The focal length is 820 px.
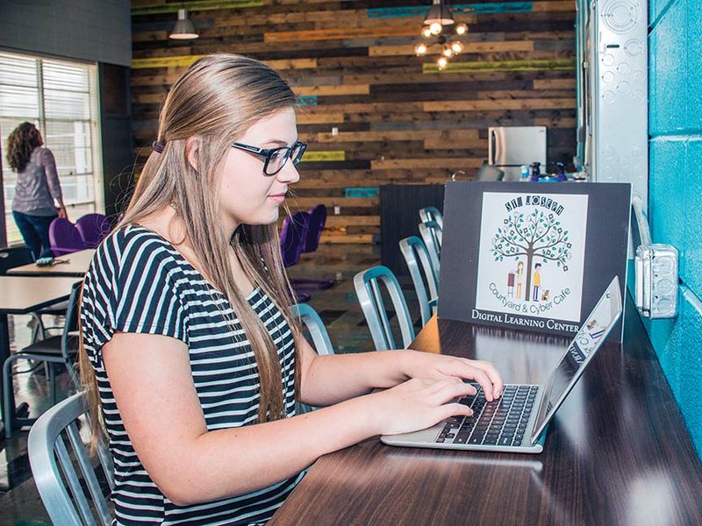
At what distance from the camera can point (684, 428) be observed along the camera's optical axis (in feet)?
4.44

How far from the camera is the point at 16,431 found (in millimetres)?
3963

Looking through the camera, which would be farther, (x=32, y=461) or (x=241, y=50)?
(x=241, y=50)

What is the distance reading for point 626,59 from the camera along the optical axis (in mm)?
2227

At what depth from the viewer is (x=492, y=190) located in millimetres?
2227

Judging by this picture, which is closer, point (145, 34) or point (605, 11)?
point (605, 11)

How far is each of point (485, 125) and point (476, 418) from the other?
9.20 meters

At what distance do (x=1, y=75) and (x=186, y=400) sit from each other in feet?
27.8

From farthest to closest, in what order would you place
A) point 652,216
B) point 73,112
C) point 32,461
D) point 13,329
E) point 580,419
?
point 73,112, point 13,329, point 652,216, point 580,419, point 32,461

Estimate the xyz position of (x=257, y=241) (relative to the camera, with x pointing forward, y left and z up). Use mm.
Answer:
(1654, 188, 43)

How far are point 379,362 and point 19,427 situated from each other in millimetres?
2971

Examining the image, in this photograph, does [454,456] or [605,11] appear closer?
[454,456]

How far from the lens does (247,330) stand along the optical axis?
1409 millimetres

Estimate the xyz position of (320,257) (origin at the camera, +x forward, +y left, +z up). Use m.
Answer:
(10.37, 0.38, 0.07)

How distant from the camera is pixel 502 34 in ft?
33.1

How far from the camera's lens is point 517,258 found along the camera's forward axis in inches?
84.9

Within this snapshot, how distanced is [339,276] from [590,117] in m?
5.17

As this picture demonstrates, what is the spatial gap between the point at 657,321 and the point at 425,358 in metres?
0.61

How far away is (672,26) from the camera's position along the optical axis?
5.18 feet

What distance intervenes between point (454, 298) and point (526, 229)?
0.28 metres

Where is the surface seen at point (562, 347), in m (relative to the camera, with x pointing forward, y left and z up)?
(1.92, -0.49, -0.20)

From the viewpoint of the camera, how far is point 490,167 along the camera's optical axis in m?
7.31

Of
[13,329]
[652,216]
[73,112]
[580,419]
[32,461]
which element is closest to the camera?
[32,461]
